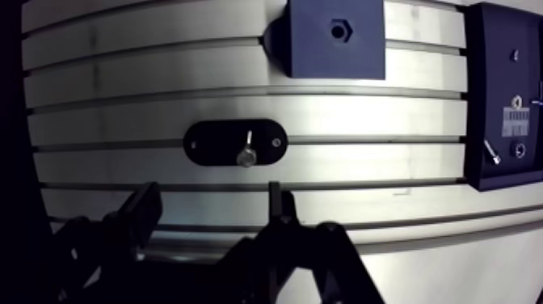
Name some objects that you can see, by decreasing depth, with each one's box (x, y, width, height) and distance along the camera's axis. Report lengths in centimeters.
- black oval plate: [183, 119, 105, 48]; 30.0 cm
- metal bolt: [511, 95, 12, 14]; 28.1 cm
- metal bolt: [237, 130, 20, 38]; 26.4 cm
- blue plastic block: [288, 0, 97, 79]; 21.9 cm

